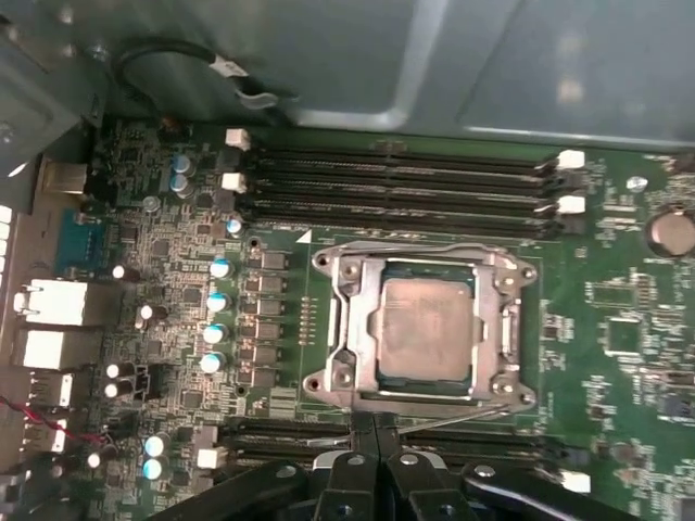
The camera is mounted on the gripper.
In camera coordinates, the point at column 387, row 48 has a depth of 15 cm.
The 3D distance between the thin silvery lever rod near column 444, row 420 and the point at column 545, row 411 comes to 5 cm.
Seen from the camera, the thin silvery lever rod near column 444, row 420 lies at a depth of 19 cm.
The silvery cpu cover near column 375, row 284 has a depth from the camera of 19 cm.
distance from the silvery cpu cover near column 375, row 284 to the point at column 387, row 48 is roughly 9 cm
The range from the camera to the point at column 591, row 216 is 20 cm.
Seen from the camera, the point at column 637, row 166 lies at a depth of 20 cm.
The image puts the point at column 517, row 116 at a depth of 19 cm.
